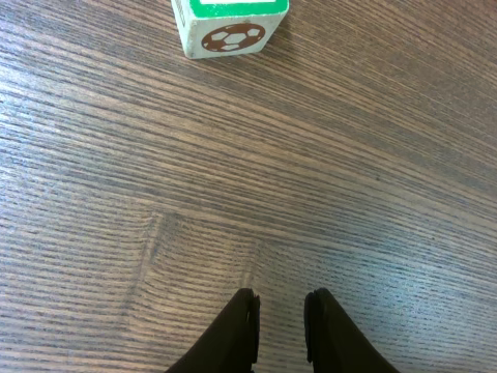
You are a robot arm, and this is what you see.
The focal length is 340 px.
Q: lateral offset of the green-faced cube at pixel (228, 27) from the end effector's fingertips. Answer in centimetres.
left by 1.7 centimetres
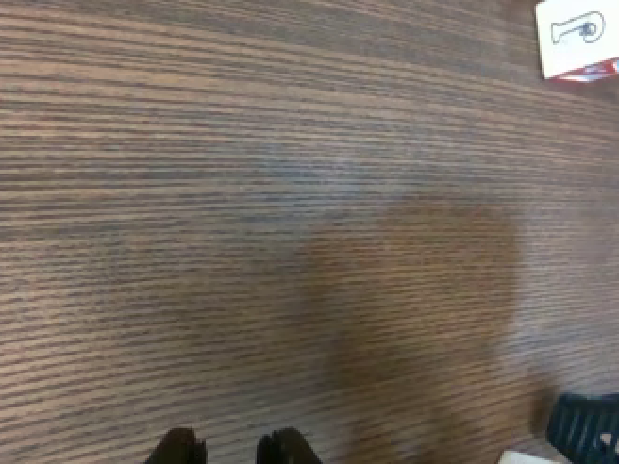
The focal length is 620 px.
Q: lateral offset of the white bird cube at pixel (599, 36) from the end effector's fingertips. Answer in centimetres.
right by 13.0 centimetres
